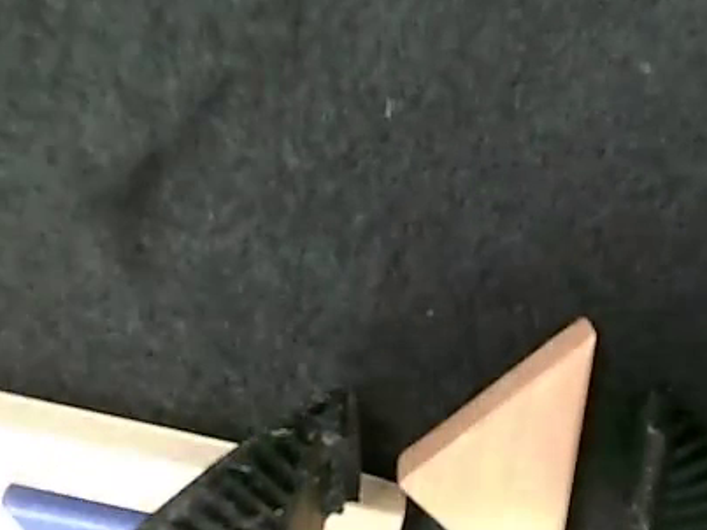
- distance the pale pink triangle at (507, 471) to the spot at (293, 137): 0.056 meters
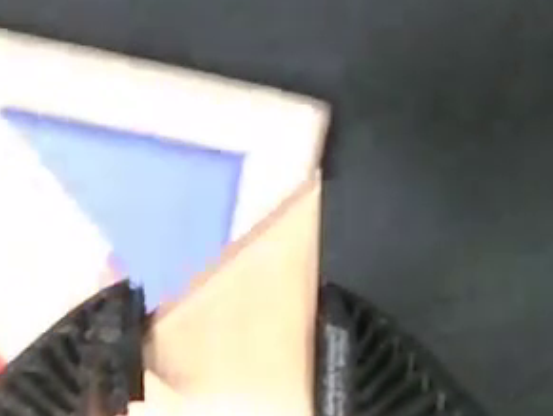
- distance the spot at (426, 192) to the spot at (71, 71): 0.072 meters
